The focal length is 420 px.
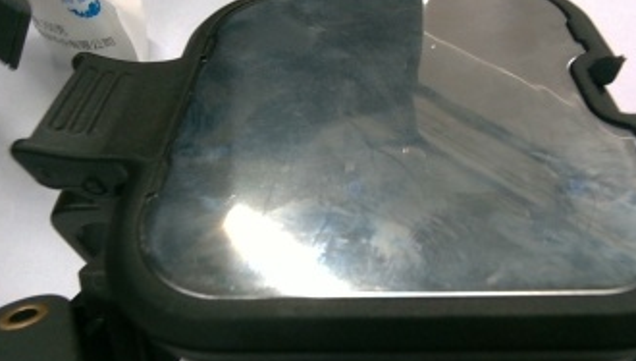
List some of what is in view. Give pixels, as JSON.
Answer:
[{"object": "lid", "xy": [415, 136]}]

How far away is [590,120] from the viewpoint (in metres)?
0.08

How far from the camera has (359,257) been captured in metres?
0.06

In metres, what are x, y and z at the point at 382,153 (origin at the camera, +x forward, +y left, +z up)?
(0.077, -0.012, 0.005)

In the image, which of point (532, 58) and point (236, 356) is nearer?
point (236, 356)

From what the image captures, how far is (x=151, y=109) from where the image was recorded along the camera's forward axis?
0.300 ft

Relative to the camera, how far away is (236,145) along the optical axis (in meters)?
0.08

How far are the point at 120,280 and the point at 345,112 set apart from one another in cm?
5.0

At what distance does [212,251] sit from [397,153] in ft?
0.12

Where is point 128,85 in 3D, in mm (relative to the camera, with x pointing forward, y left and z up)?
(98, 42, 21)

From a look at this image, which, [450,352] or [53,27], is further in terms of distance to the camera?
[53,27]

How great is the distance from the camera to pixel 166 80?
3.86 inches

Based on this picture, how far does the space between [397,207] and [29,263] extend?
0.493 feet

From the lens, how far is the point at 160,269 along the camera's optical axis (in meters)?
0.07

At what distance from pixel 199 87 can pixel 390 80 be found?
42 mm

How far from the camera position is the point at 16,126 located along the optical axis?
21.1 cm

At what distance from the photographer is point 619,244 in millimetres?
61

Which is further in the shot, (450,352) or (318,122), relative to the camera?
(318,122)
